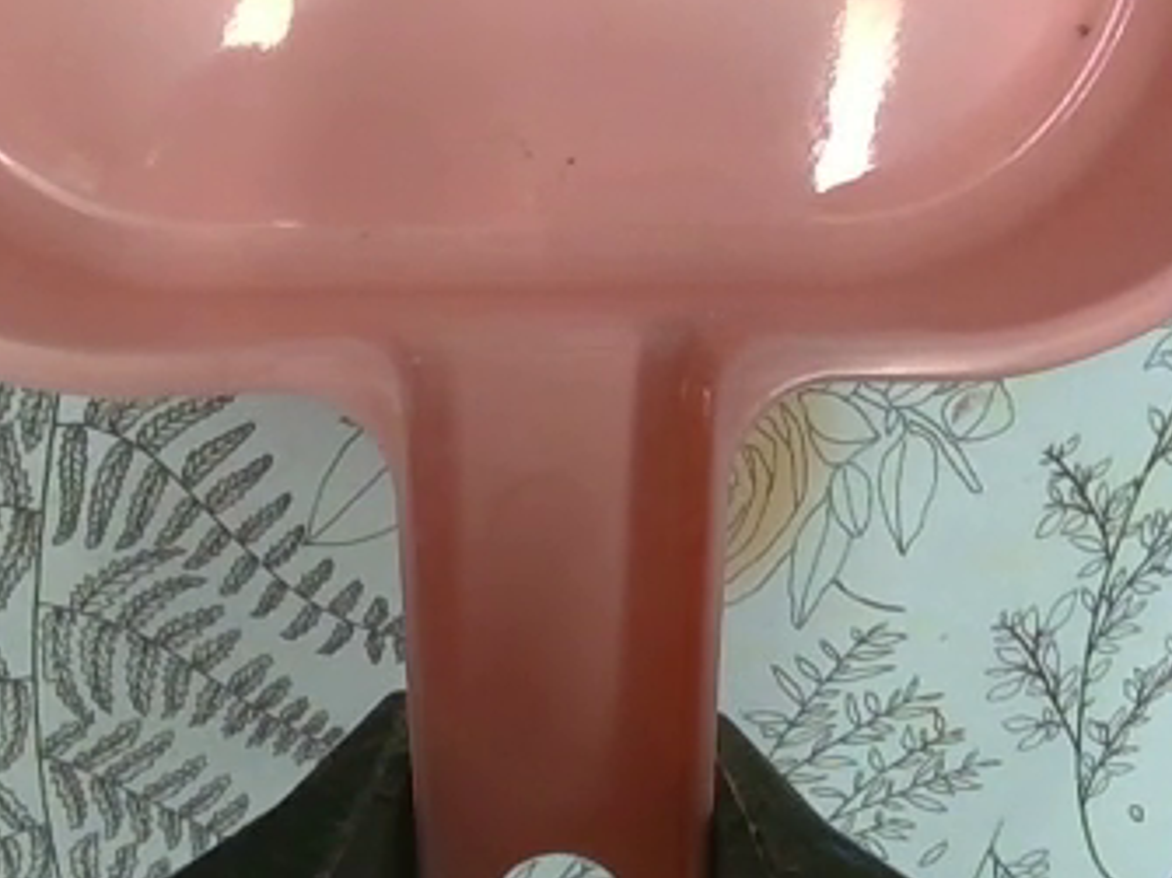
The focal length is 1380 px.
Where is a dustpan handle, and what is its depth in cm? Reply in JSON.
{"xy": [558, 470], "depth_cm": 10.6}
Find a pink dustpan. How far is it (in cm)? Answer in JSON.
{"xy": [537, 92], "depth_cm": 12.7}
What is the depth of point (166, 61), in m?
0.12
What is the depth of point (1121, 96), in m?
0.13
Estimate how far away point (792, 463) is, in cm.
17.5
